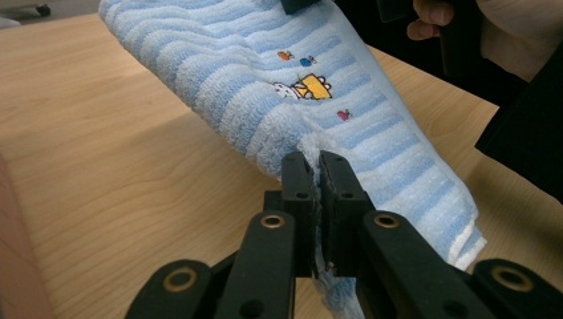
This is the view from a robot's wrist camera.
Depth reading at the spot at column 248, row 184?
roughly 228 mm
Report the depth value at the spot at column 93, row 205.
roughly 203 mm
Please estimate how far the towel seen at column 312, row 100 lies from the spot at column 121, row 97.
roughly 211 mm
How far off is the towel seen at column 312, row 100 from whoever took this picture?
roughly 186 mm
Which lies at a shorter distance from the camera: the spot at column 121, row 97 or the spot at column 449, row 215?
the spot at column 449, row 215
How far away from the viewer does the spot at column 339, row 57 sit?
roughly 204 mm
